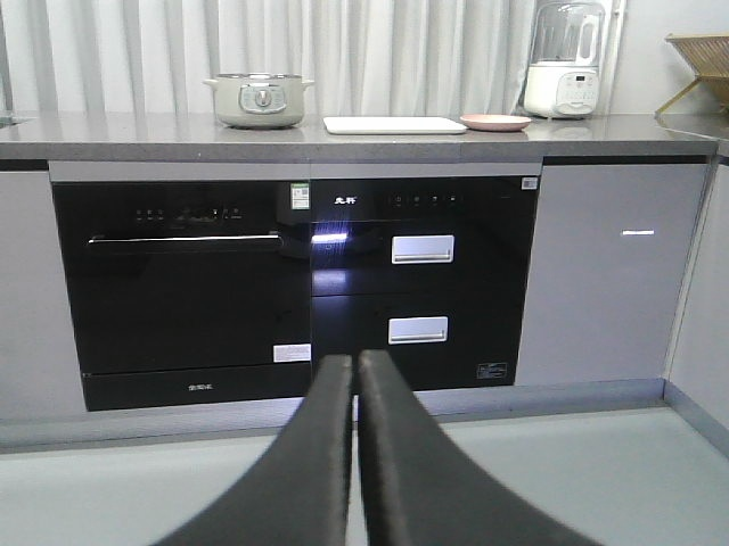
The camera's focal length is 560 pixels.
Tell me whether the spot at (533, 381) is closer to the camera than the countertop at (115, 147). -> no
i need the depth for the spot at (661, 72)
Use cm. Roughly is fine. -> ~203 centimetres
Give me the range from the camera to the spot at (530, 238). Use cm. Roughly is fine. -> ~150 centimetres
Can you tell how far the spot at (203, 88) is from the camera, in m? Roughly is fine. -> ~1.86 metres
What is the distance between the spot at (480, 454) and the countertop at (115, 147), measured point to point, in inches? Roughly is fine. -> ~47 inches
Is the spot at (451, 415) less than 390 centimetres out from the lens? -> yes
